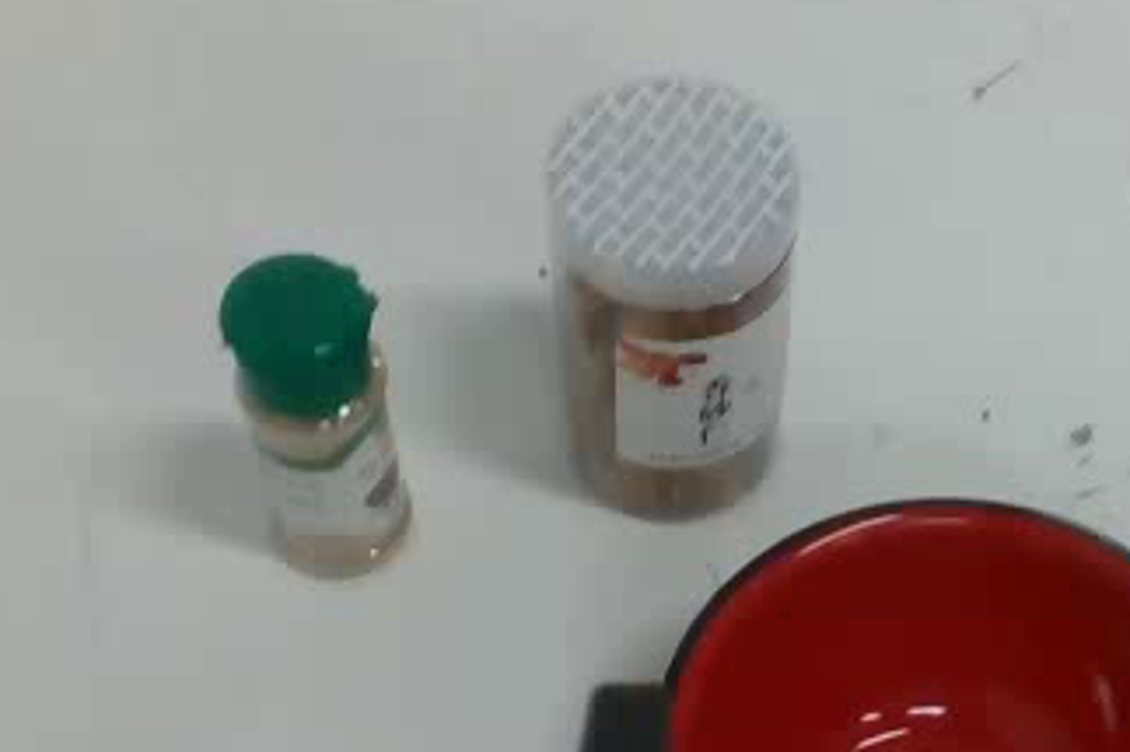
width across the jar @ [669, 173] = 58 millimeters
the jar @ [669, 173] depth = 524 millimeters
